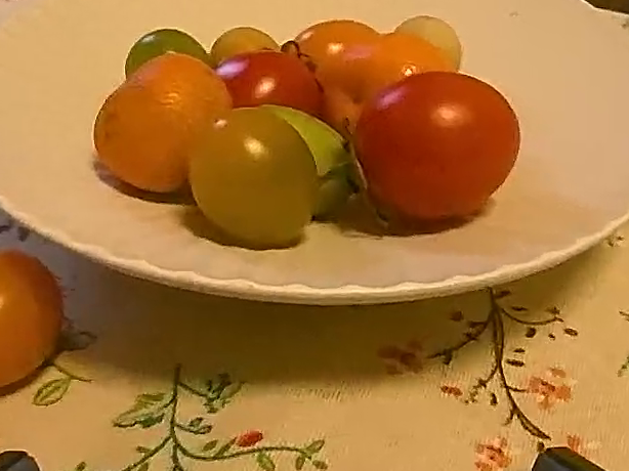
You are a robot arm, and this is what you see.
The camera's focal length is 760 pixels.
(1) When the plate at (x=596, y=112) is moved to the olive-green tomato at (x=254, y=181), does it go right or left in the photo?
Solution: left
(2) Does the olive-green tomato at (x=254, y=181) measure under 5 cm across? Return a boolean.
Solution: True
